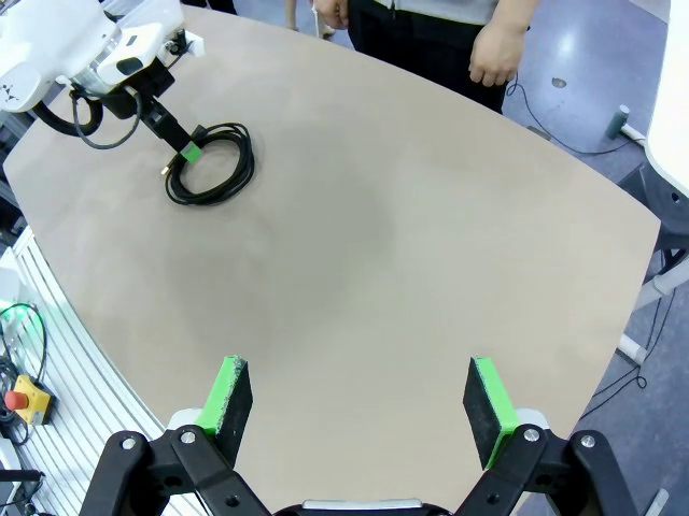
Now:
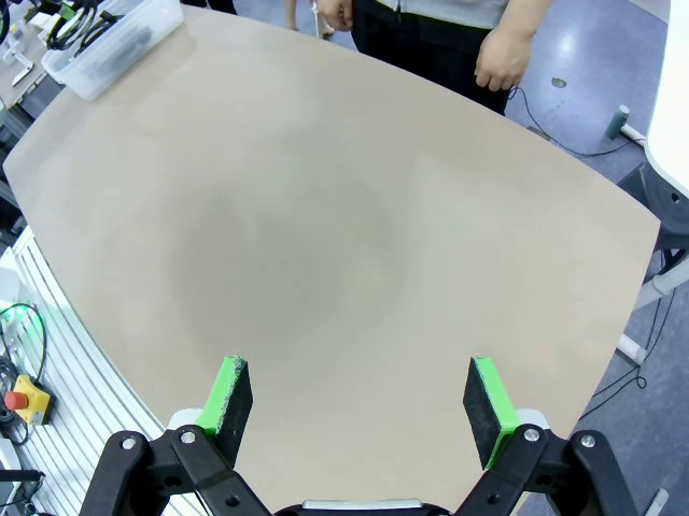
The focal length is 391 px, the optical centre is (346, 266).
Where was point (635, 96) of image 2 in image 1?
[635, 96]
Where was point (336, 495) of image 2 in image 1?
[335, 494]
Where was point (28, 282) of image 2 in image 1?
[28, 282]
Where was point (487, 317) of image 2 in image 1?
[486, 317]
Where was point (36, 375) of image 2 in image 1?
[36, 375]
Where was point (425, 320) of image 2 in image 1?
[425, 320]
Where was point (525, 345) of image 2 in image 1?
[525, 345]
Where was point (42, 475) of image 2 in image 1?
[42, 475]
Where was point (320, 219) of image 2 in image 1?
[319, 219]
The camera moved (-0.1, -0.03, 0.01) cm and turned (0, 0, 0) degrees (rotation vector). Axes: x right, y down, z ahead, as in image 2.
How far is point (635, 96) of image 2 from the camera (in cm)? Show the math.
Match in image 1: (635, 96)
Lens distortion: too large to triangulate
Depth ≈ 146.4 cm
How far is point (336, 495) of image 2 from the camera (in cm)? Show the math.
Match in image 1: (335, 494)
Lens distortion: too large to triangulate
Depth ≈ 36.2 cm
